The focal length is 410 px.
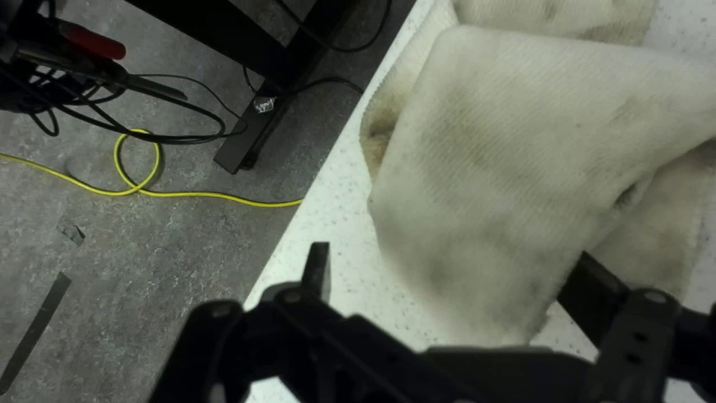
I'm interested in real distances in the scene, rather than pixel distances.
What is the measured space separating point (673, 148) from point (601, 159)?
2.1 cm

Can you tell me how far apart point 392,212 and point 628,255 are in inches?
4.46

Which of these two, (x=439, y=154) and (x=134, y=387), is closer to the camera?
(x=439, y=154)

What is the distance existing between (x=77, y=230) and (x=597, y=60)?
1411 millimetres

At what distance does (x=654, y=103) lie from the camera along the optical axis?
0.128 meters

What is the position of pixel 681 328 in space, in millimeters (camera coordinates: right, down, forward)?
(85, 33, 109)

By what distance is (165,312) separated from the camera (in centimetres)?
117.8

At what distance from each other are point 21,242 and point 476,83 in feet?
5.050

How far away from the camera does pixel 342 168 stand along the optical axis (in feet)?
0.679

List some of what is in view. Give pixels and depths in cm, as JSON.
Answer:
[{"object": "cloth", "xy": [503, 146], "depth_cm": 14.2}]

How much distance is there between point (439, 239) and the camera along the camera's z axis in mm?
156

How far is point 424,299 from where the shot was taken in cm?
17.3

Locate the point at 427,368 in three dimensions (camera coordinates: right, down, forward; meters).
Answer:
(0.013, 0.032, 0.080)

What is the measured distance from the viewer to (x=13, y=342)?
4.177ft

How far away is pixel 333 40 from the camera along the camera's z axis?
3.508 ft

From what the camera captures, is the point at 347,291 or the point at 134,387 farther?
the point at 134,387

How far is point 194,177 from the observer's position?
3.765ft

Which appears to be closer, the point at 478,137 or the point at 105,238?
the point at 478,137
